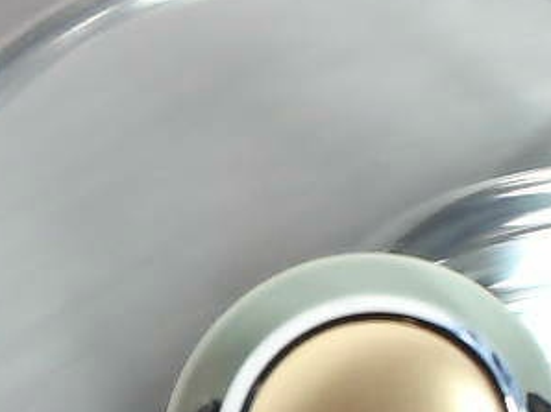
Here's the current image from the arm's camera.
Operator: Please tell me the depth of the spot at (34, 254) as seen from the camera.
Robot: About 19.0 inches from the camera.
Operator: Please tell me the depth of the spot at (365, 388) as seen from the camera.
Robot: About 4.2 inches from the camera.
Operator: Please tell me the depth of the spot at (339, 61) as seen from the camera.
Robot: About 19.2 inches from the camera.
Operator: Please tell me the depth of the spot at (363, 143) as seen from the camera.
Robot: About 19.1 inches from the camera.
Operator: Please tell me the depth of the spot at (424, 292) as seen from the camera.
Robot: About 4.8 inches from the camera.
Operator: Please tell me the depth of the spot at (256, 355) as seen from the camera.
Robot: About 4.5 inches from the camera.
